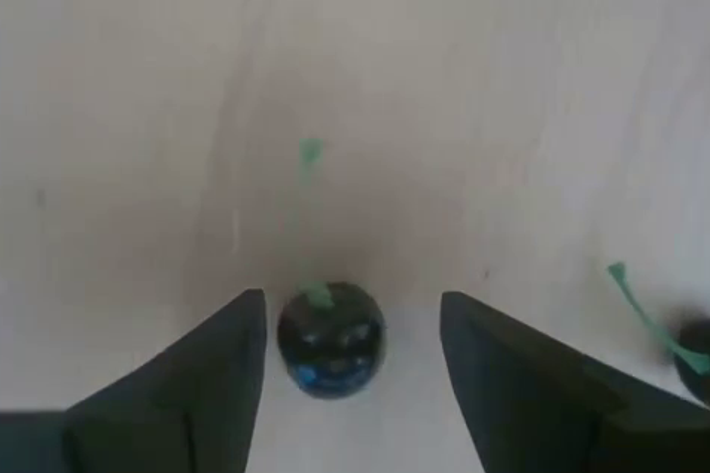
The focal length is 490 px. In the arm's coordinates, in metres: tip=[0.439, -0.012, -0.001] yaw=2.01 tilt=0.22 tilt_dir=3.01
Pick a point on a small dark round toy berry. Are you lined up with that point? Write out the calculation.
Small dark round toy berry: at (331, 338)
Spot straight below the gripper: (344, 320)
Error right in the picture ≈ -0.005 m
Error up in the picture ≈ -0.001 m
Picture right, in the arm's axes = (cos(yaw), sin(yaw)) = (cos(2.01), sin(2.01)) = (-0.425, 0.905)
Picture up, in the arm's axes = (-sin(yaw), cos(yaw)) = (-0.905, -0.425)
Move = error right × picture right + error up × picture up = -0.005 × (-0.425, 0.905) + (-0.001) × (-0.905, -0.425) = (0.003, -0.004) m
Target = tip + move = (0.439, -0.012) + (0.003, -0.004) = (0.442, -0.016) m
Distance to move = √(0.003² + (-0.004)²) = 0.005 m
Lined up (within 0.02 m)? 0.005 < 0.02, so yes
